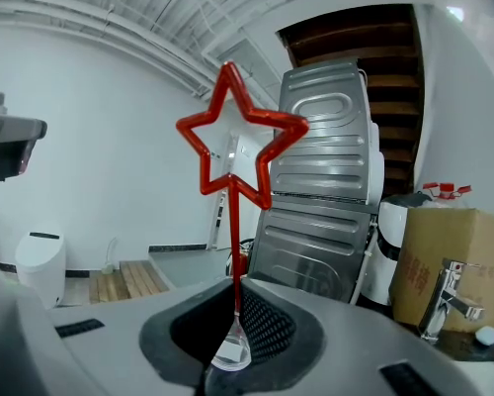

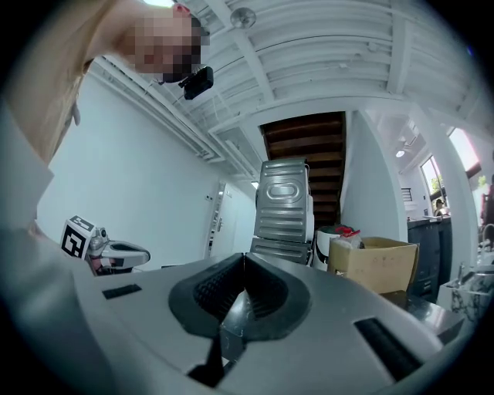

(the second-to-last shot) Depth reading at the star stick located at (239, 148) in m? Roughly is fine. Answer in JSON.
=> {"answer_m": 2.5}
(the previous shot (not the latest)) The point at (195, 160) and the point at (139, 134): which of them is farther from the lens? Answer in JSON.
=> {"answer": "point at (195, 160)"}
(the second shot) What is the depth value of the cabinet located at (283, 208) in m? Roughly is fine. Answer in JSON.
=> {"answer_m": 1.0}
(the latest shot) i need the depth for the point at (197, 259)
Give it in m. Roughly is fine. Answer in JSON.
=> {"answer_m": 2.1}
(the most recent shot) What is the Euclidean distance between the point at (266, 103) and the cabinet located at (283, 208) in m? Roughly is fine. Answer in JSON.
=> {"answer_m": 1.2}
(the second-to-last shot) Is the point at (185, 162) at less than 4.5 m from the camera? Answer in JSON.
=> {"answer": true}
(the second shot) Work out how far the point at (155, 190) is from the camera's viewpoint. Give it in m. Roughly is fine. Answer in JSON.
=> {"answer_m": 1.5}
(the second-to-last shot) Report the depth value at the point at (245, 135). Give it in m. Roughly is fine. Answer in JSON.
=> {"answer_m": 2.6}
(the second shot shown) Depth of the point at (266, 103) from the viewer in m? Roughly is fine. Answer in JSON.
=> {"answer_m": 1.2}
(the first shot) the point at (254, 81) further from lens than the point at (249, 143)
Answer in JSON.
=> {"answer": false}
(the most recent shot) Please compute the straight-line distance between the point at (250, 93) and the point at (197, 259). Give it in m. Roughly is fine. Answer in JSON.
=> {"answer_m": 3.0}
